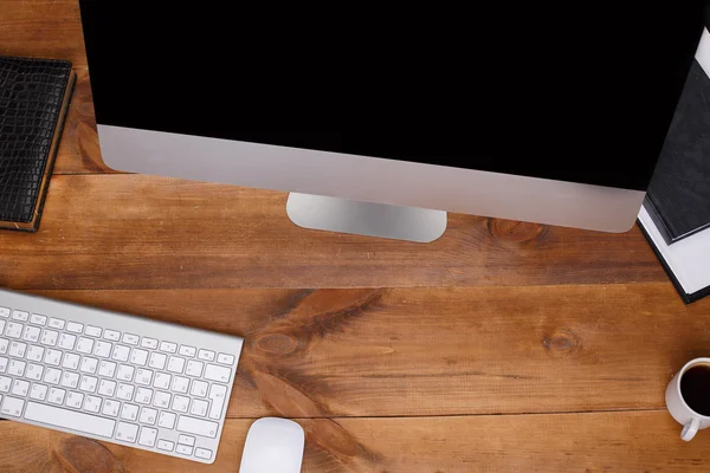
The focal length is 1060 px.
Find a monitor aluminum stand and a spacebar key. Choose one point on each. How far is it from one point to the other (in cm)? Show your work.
Monitor aluminum stand: pixel (366, 218), depth ≈ 120.2 cm
Spacebar key: pixel (70, 420), depth ≈ 110.4 cm
Difference across the image ≈ 37.4 cm
Depth difference = 120.2 - 110.4 = 9.8 cm
Straight-line distance = sqrt(difference across the image^2 + depth difference^2) = sqrt(37.4^2 + 9.8^2) = 38.7 cm
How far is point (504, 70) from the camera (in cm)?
96.7
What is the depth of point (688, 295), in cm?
116.7
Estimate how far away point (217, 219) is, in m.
1.21
